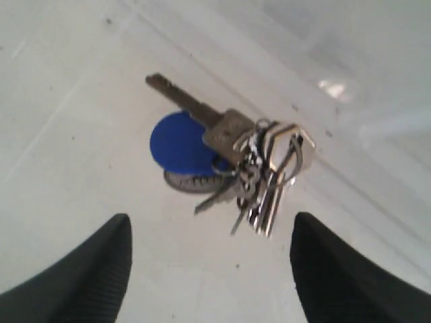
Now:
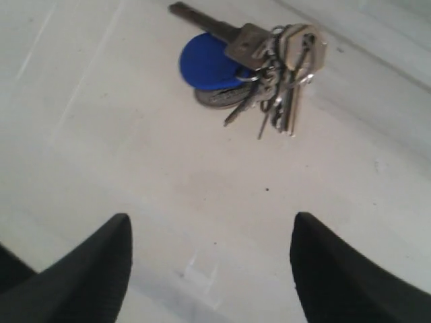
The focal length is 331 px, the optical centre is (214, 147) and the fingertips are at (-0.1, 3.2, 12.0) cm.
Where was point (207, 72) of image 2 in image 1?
[181, 155]
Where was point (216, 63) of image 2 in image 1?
[191, 147]
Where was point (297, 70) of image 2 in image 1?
[280, 171]
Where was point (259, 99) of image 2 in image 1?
[236, 194]
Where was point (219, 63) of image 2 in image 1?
[195, 148]
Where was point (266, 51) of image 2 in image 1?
[248, 145]
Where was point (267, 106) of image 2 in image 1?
[243, 204]
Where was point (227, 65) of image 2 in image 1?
[203, 152]
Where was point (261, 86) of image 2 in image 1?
[239, 181]
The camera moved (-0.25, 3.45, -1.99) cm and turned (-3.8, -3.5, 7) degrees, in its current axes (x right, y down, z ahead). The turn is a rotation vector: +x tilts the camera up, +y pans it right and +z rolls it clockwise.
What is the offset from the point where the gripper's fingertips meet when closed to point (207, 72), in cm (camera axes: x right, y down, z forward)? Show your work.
Same point in image 1: (181, 155)
Lens distortion: small
Without the rotation = (181, 155) rotated by (3.8, 3.5, -7) degrees = (201, 136)
Parallax in y = 136 - 72 = 64 px
Pixels from centre = 136 - 147 = -11 px
Depth = (focal length * move down - pixels from centre * move ahead) / parallax = (331 * 3.45 - (-11) * (-1.99)) / 64 = (1141.95 - 21.89) / 64 = 1120.06 / 64 = 17.5 cm
Right of the camera = (x - centre x) * depth / focal length = (207 - 214) * 17.5 / 331 = -0.4 cm
Down from the camera = (y - centre y) * depth / focal length = (72 - 147) * 17.5 / 331 = -4.0 cm
Offset = (right, down, depth) - fingertips = (-0.4, -4.0, 17.5) - (-0.1, 3.2, 12.0) = (-0.3, -7.2, 5.5) cm
Between the fingers? no
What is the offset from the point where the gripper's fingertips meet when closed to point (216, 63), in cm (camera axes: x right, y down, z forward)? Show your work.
Same point in image 1: (191, 147)
Lens distortion: small
Without the rotation = (191, 147) rotated by (3.8, 3.5, -7) degrees = (210, 127)
Parallax in y = 127 - 63 = 64 px
Pixels from centre = 127 - 147 = -20 px
Depth = (focal length * move down - pixels from centre * move ahead) / parallax = (331 * 3.45 - (-20) * (-1.99)) / 64 = (1141.95 - 39.8) / 64 = 1102.15 / 64 = 17.2 cm
Right of the camera = (x - centre x) * depth / focal length = (216 - 214) * 17.2 / 331 = 0.1 cm
Down from the camera = (y - centre y) * depth / focal length = (63 - 147) * 17.2 / 331 = -4.4 cm
Offset = (right, down, depth) - fingertips = (0.1, -4.4, 17.2) - (-0.1, 3.2, 12.0) = (0.2, -7.6, 5.2) cm
Between the fingers? no
